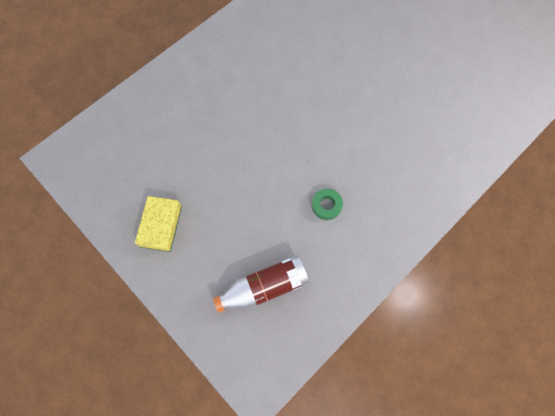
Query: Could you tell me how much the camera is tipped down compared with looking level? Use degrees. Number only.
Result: 70
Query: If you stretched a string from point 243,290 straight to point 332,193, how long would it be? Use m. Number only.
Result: 0.28
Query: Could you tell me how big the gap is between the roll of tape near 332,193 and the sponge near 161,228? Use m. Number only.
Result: 0.28
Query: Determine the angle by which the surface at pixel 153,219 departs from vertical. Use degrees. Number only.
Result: 90
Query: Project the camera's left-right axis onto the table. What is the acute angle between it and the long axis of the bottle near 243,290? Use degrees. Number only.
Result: 22
